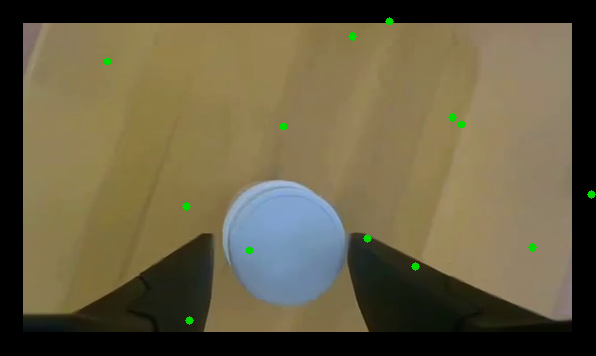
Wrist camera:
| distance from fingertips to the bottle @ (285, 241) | 9mm |
